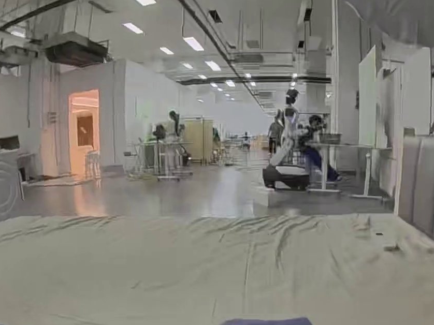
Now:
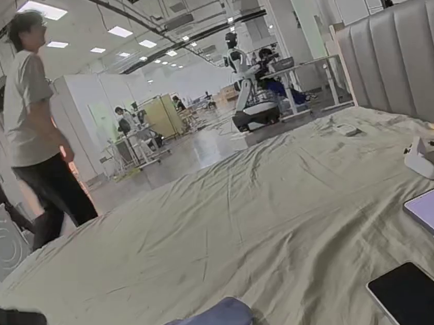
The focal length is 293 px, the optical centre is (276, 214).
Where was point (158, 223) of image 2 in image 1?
[162, 262]
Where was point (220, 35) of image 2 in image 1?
[281, 86]
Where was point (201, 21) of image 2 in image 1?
[268, 66]
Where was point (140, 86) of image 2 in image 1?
[189, 101]
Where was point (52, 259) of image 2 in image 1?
[39, 236]
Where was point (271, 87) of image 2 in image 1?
[308, 154]
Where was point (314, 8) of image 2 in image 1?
[378, 96]
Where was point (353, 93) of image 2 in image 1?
[398, 199]
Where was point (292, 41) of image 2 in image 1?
[345, 119]
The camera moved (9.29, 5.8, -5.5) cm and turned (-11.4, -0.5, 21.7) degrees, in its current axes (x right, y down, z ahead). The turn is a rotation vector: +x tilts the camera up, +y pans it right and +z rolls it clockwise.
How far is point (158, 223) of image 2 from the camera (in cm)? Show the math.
Match in image 1: (162, 262)
Lens distortion: too large to triangulate
Depth ≈ 82.9 cm
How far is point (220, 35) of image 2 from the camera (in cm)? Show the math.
Match in image 1: (281, 86)
Lens distortion: too large to triangulate
Depth ≈ 666.4 cm
